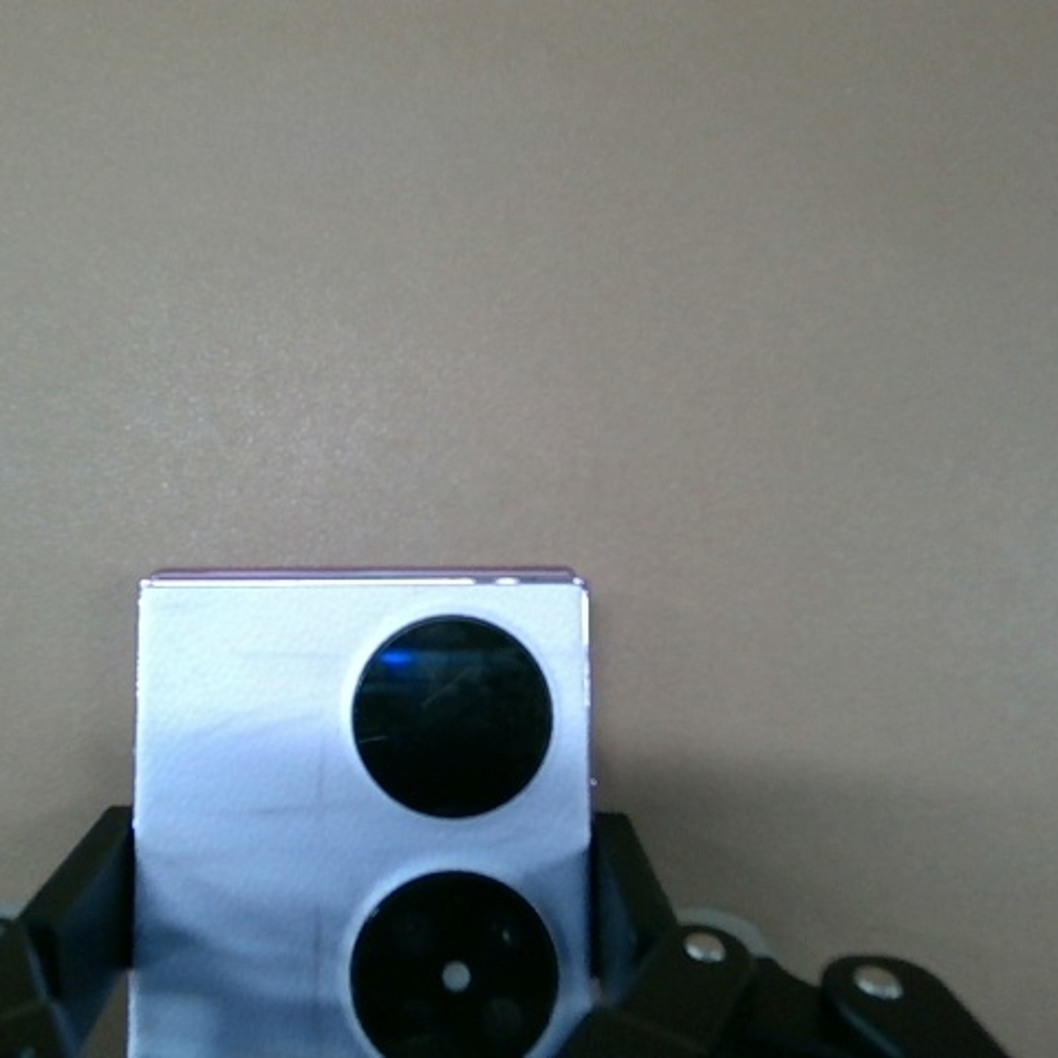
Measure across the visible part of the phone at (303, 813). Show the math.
Actual span ≈ 7.5 cm
Edges: (135, 813), (589, 813)
Apparent span = 589 − 135 = 454 px
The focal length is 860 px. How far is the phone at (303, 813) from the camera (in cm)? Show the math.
Depth = focal length × actual span / apparent span = 860 × 7.5 / 454 = 14.2 cm
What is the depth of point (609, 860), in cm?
13.3
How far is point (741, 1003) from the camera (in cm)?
9.8
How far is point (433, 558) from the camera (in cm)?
16.0
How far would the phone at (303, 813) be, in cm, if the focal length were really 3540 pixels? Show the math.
Depth = focal length × actual span / apparent span = 3540 × 7.5 / 454 = 58.5 cm
